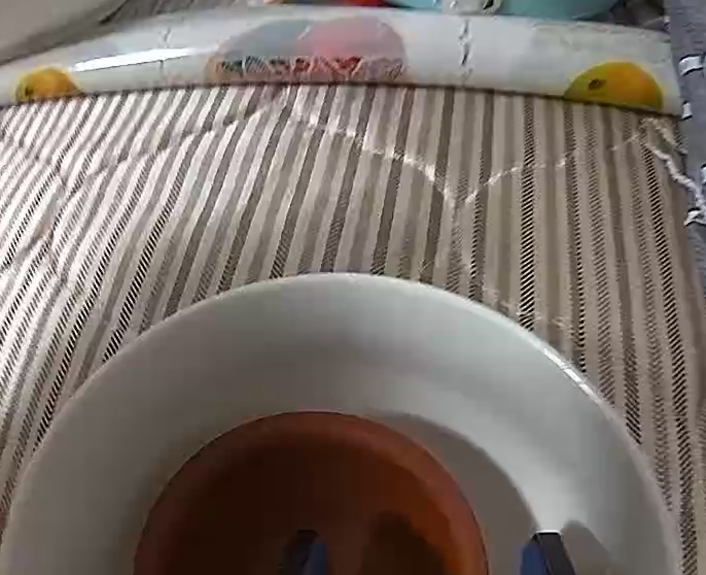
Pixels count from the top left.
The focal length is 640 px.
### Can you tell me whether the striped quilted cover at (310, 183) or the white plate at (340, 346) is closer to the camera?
the white plate

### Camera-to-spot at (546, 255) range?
20.0 cm

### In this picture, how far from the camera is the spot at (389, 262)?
20.2 cm

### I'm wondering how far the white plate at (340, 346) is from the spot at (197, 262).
9.8 cm

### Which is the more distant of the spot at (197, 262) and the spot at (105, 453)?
the spot at (197, 262)

